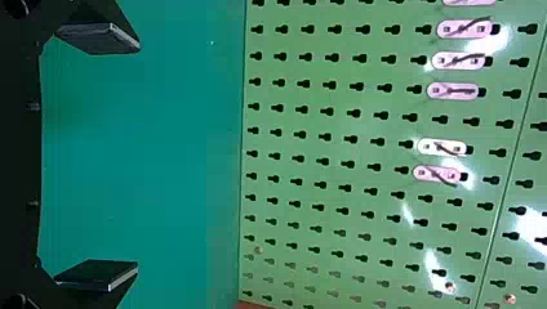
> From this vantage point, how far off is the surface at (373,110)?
roughly 0.522 metres
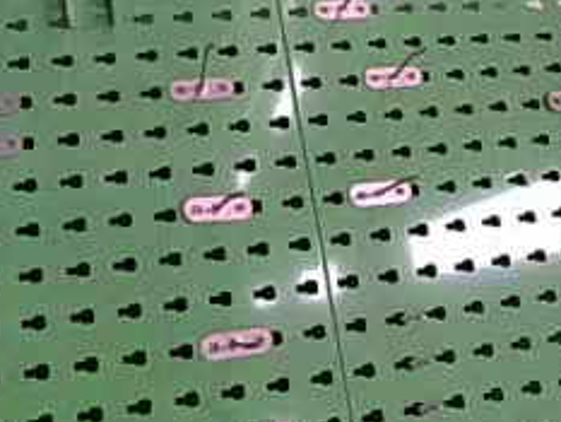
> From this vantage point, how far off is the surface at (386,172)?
roughly 0.651 metres
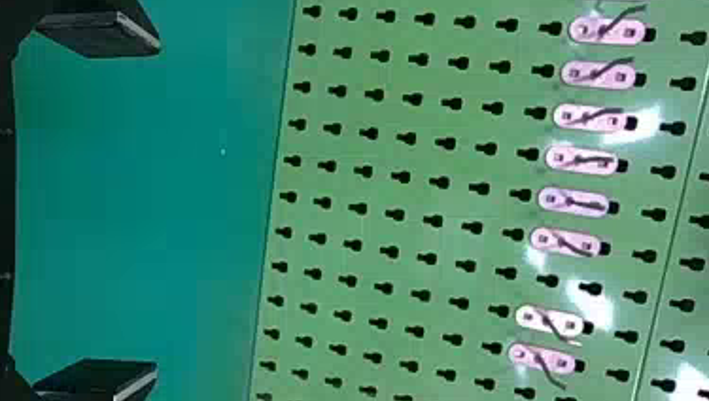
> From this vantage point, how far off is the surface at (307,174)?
roughly 0.565 metres
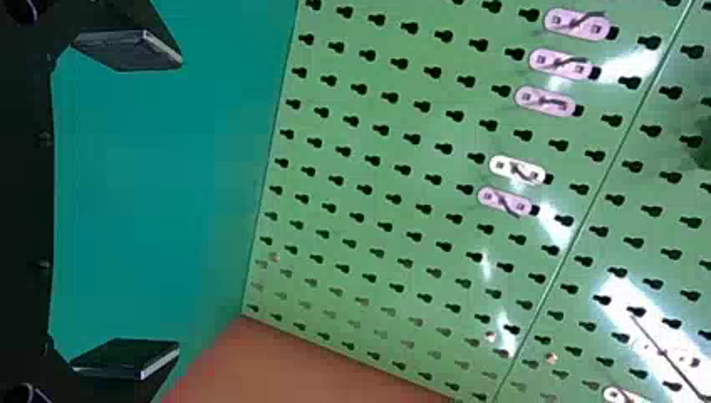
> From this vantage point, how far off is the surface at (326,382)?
roughly 0.678 metres
